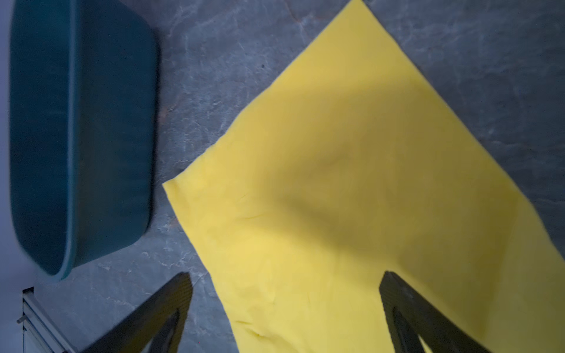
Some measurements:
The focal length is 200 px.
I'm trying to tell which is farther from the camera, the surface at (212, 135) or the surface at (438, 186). The surface at (212, 135)
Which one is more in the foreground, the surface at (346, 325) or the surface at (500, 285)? The surface at (500, 285)
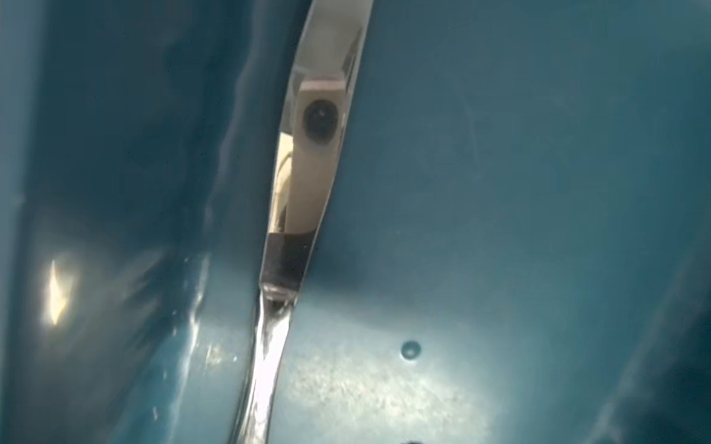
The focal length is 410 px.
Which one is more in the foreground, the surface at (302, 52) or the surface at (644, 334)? The surface at (302, 52)
